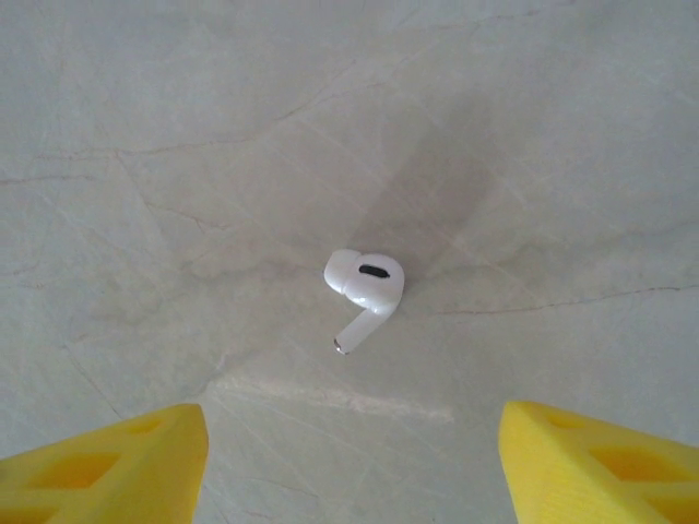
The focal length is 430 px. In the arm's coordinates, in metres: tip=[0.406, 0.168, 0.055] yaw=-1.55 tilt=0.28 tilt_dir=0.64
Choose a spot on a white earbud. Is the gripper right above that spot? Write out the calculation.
White earbud: pixel (366, 283)
Spot straight below the gripper: (372, 346)
Gap right in the image ≈ -0.001 m
Gap up in the image ≈ 0.022 m
Image right, in the arm's axes = (cos(yaw), sin(yaw)) = (cos(-1.55), sin(-1.55)) = (0.021, -1.000)
Image up, in the arm's axes = (-sin(yaw), cos(yaw)) = (1.000, 0.021)
Move = gap right * image right + gap up * image up = -0.001 * (0.021, -1.000) + 0.022 * (1.000, 0.021) = (0.022, 0.001) m
Goal = tip + move = (0.406, 0.168) + (0.022, 0.001) = (0.428, 0.169) m
Distance to move = sqrt(0.022^2 + 0.001^2) = 0.022 m
Lined up (within 0.02 m)? 0.022 >= 0.02, so no
